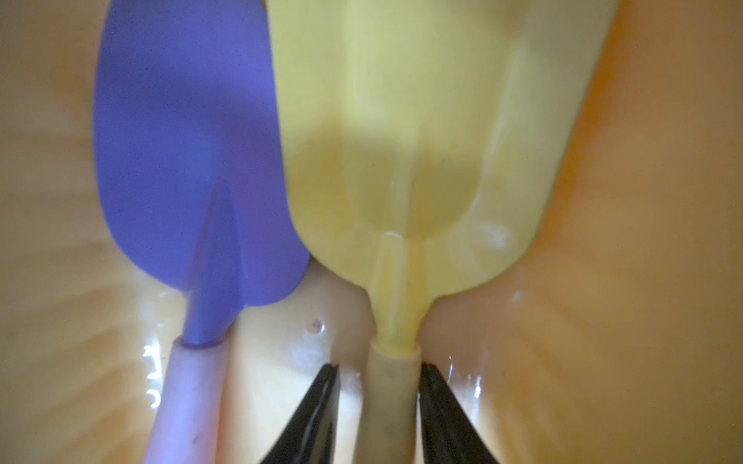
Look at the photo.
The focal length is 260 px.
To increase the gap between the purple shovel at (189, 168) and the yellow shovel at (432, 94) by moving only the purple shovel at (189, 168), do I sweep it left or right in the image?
left

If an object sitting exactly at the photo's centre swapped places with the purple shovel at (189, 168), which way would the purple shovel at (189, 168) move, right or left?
right

